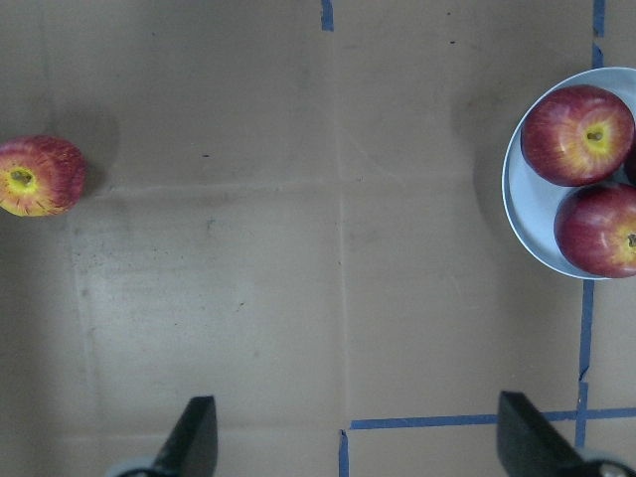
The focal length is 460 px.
Find the depth of the spot at 241,421.
~45.7 centimetres.

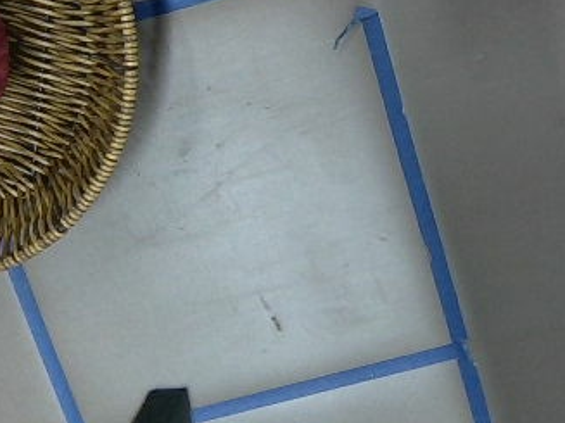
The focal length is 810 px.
Find the depth of the spot at 546,332.
~46.9 centimetres.

